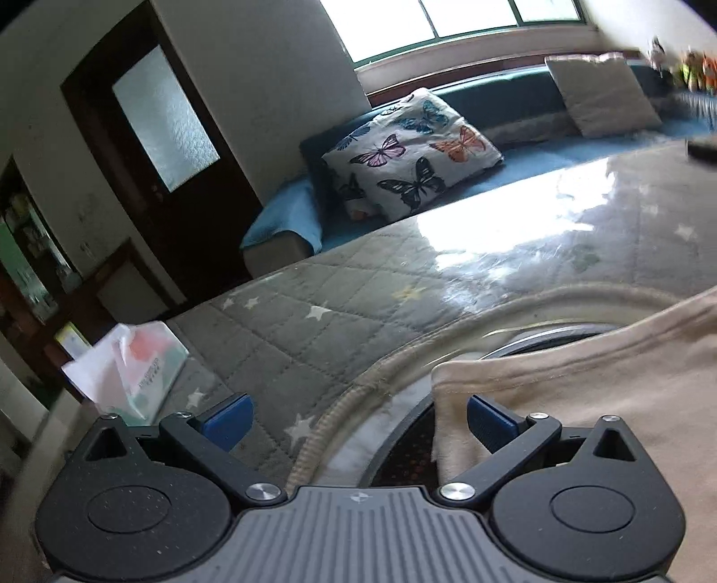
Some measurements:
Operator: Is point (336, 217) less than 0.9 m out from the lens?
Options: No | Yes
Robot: No
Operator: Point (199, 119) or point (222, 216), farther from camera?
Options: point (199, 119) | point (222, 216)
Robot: point (222, 216)
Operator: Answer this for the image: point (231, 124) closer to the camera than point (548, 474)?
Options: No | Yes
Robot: No
